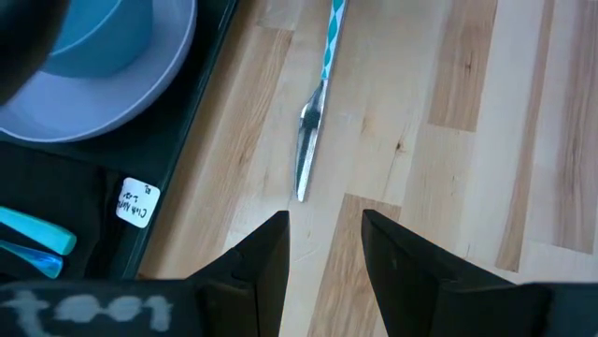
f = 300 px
The white label at (137,202) is how far from the camera?
Answer:
The camera is 10.6 inches from the white label at (137,202).
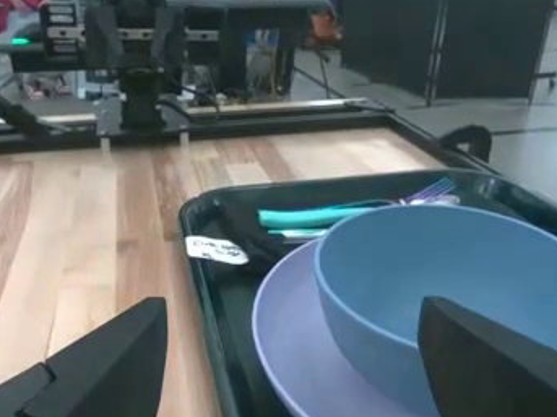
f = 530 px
The spot at (88,354) is how far from the camera?
Answer:
The camera is 2.9 inches from the spot at (88,354).
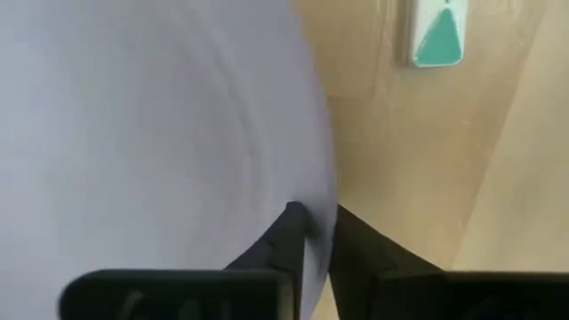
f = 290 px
The round lavender plastic plate at (151,133) is how far from the camera?
Answer:
The camera is 4.7 inches from the round lavender plastic plate at (151,133).
